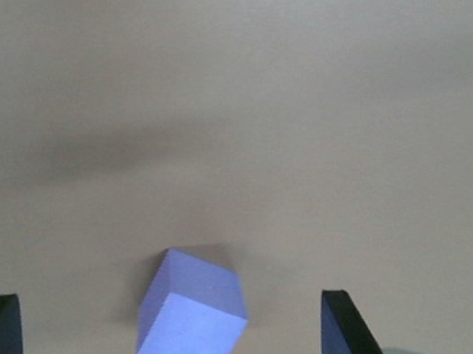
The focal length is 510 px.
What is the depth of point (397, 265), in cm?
41.2
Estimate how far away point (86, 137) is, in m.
0.37
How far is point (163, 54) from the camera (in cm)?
35.5
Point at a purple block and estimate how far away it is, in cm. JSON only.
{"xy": [192, 315], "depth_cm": 34.7}
